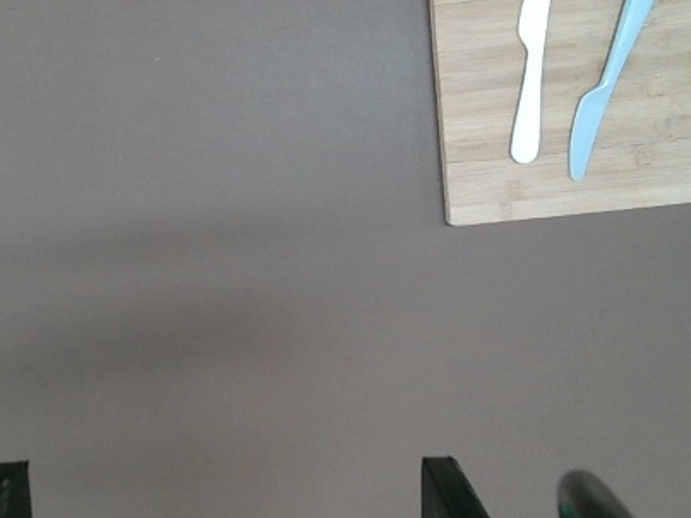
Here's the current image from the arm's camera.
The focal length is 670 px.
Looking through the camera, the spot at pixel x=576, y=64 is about 57.0 centimetres away.
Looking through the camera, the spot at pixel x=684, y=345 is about 63.4 centimetres away.
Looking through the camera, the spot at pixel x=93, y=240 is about 57.6 centimetres away.
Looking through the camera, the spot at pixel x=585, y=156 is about 58.4 centimetres away.
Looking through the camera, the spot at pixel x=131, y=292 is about 58.7 centimetres away.
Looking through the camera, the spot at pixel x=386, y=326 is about 61.0 centimetres away.
